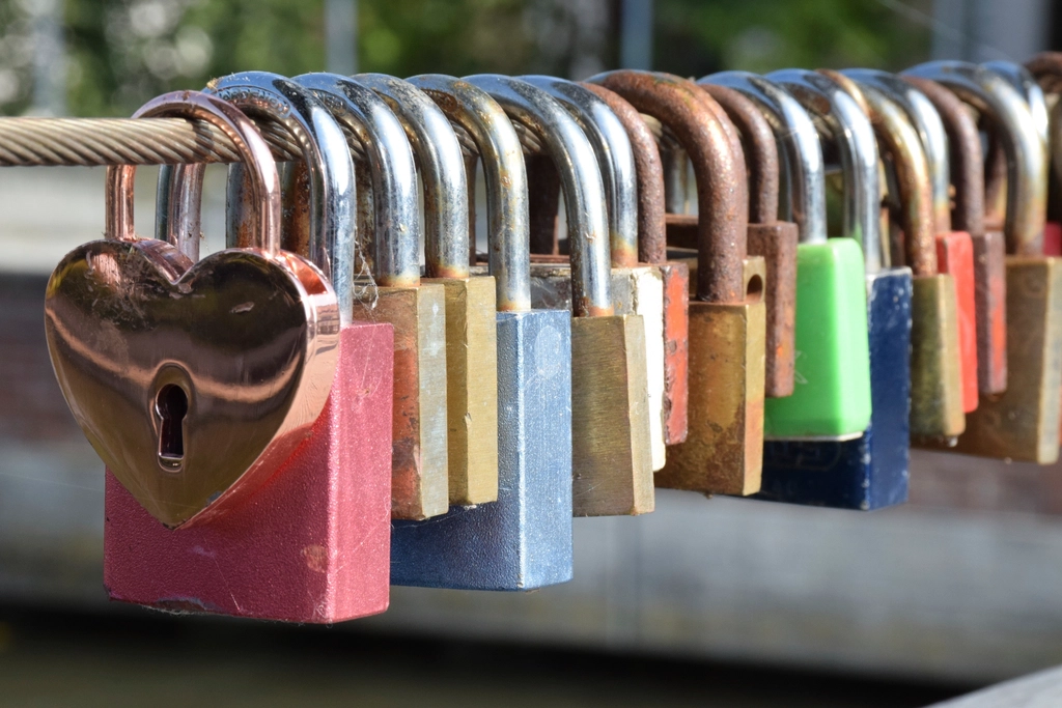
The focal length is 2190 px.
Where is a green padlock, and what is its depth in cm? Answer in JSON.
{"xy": [831, 277], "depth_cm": 41.2}
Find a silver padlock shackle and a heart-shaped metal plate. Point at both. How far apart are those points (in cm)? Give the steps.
Silver padlock shackle: at (315, 157), depth: about 32.0 cm
Heart-shaped metal plate: at (191, 366), depth: about 29.5 cm
Difference across the image: about 3.4 cm
Depth difference = 32.0 - 29.5 = 2.5 cm
Straight-line distance = sqrt(difference across the image^2 + depth difference^2) = sqrt(3.4^2 + 2.5^2) = 4.2 cm
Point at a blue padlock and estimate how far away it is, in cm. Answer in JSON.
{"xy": [523, 397], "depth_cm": 33.2}
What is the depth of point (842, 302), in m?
0.412
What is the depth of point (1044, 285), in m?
0.477
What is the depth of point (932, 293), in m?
0.441
